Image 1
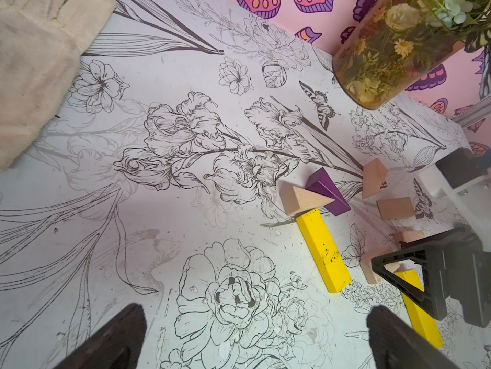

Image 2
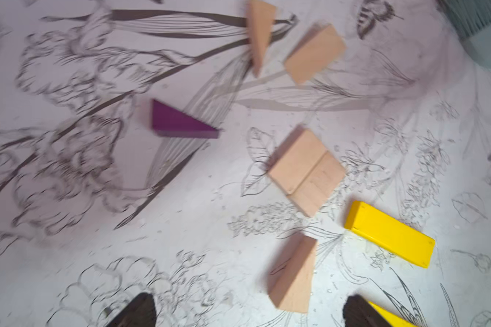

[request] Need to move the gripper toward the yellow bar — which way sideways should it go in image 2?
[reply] right
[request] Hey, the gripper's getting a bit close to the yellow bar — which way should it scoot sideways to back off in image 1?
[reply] left
